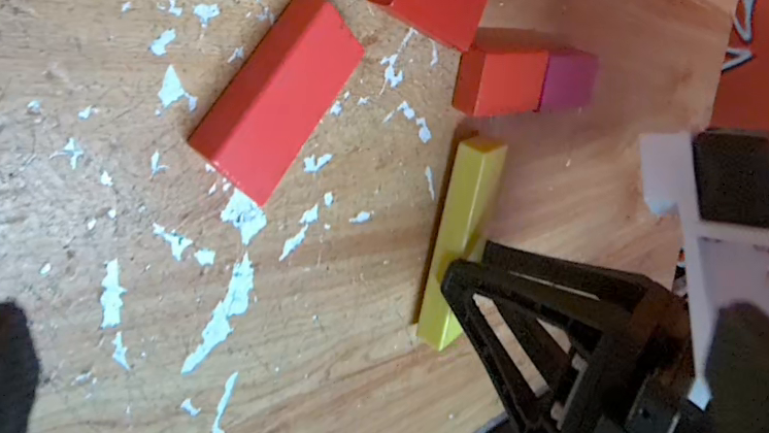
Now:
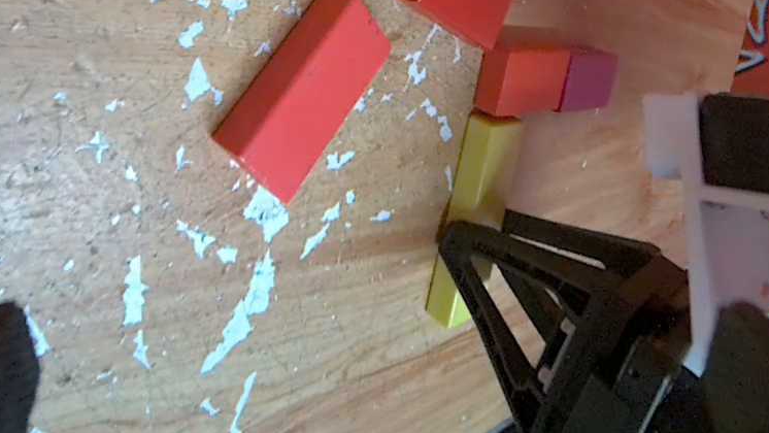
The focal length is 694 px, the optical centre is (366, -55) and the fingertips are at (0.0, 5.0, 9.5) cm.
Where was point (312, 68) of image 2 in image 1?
[286, 73]
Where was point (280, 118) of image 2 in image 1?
[255, 122]
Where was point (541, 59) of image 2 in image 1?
[519, 60]
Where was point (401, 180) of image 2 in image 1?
[380, 182]
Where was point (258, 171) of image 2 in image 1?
[233, 175]
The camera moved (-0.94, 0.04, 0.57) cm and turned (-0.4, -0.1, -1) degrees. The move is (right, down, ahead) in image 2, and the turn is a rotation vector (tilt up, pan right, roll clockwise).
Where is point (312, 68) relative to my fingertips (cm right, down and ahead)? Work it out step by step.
In image 1: (286, 73)
Lens distortion: small
Without the rotation = (286, 73) rotated by (0.4, 0.1, 1) degrees = (285, 67)
Shift in x = 285 - 312 = -27 px
Pixels from centre = 285 - 366 = -81 px
Depth = (focal length × move right - pixels from centre × move ahead) / shift = (694 × (-0.94) - (-81) × 0.57) / (-27) = (-652.36 - (-46.17)) / (-27) = -606.19 / (-27) = 22.5 cm
Right of the camera ≈ -1.7 cm
Down from the camera ≈ 3.7 cm
Offset = (right, down, depth) - fingertips = (-1.7, 3.7, 22.5) - (0.0, 5.0, 9.5) = (-1.7, -1.3, 13.0) cm
Would closing now pinch that exact spot? no
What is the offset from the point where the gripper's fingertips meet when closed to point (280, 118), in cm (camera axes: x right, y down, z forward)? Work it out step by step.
In image 1: (255, 122)
Lens distortion: small
Without the rotation = (255, 122) rotated by (0.4, 0.1, 1) degrees = (253, 115)
Shift in x = 253 - 280 = -27 px
Pixels from centre = 253 - 366 = -113 px
Depth = (focal length × move right - pixels from centre × move ahead) / shift = (694 × (-0.94) - (-113) × 0.57) / (-27) = (-652.36 - (-64.41)) / (-27) = -587.95 / (-27) = 21.8 cm
Right of the camera ≈ -2.7 cm
Down from the camera ≈ 5.1 cm
Offset = (right, down, depth) - fingertips = (-2.7, 5.1, 21.8) - (0.0, 5.0, 9.5) = (-2.7, 0.1, 12.3) cm
Would closing now pinch that exact spot? no
